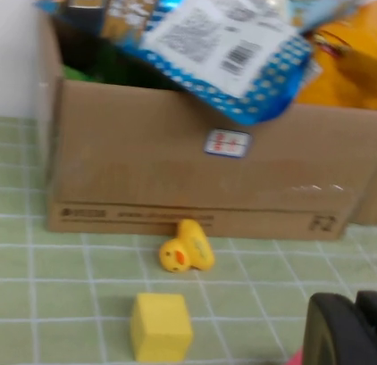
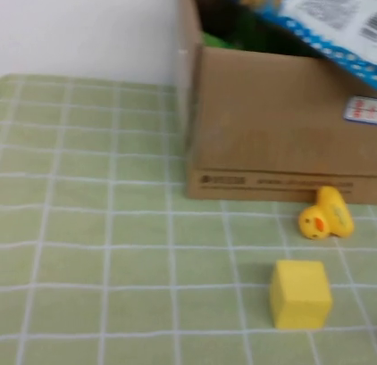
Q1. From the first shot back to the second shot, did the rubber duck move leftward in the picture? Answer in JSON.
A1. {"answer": "no"}

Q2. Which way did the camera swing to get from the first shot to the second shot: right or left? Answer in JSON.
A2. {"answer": "left"}

